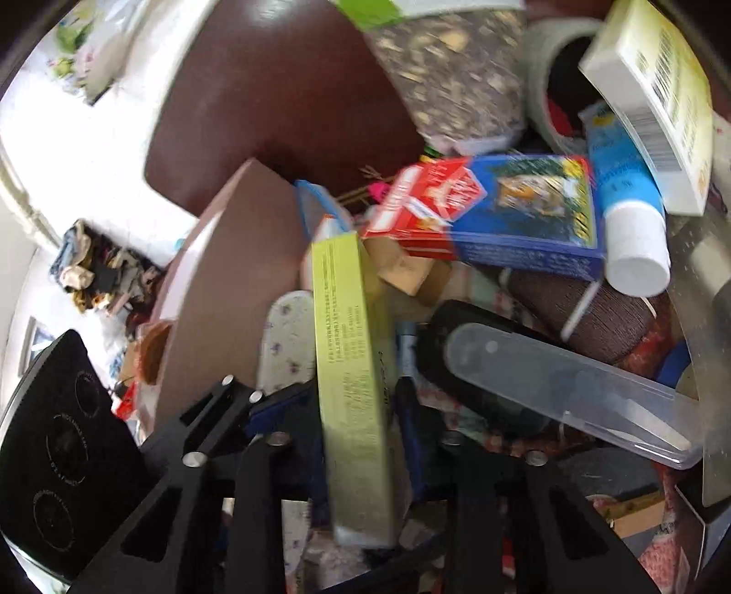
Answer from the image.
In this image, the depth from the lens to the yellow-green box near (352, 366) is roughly 4 inches.
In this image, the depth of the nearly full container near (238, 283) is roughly 8 inches.
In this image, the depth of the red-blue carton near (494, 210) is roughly 4 inches.
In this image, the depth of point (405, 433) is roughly 3 inches.
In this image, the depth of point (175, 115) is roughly 8 inches.
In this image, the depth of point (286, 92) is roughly 7 inches.
